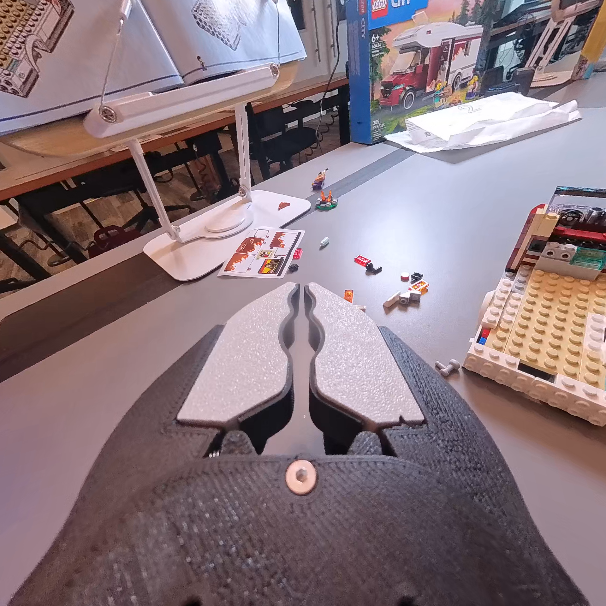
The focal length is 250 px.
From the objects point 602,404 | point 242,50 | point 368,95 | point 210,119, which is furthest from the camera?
point 210,119

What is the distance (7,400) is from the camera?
21.9cm

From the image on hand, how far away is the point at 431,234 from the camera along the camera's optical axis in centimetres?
28.0

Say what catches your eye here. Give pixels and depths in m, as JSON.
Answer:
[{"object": "sticker sheet", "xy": [262, 255], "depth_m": 0.310}, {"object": "white stand", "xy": [203, 242], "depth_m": 0.357}, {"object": "white paper bag", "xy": [485, 121], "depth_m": 0.419}, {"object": "grey table", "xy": [426, 203], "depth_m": 0.331}, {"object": "open instruction book", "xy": [131, 42], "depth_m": 0.206}]

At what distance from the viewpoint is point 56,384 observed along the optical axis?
0.728 feet

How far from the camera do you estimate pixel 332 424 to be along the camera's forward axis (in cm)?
7.1

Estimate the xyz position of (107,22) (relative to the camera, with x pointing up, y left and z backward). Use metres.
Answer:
(0.216, 0.151, -0.196)

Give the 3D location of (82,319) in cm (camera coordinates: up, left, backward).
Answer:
(-1.9, 24.6, -28.4)

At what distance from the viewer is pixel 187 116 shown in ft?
0.82

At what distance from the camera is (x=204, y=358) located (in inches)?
3.21

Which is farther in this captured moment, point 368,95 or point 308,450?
point 368,95

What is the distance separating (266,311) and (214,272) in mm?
226

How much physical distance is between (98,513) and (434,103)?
29.17 inches

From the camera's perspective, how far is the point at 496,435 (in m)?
0.14

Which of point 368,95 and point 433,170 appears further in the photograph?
point 368,95

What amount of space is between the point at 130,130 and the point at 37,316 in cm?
25.1

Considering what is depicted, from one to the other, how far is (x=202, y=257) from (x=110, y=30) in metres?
0.20

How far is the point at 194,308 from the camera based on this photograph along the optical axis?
262 mm
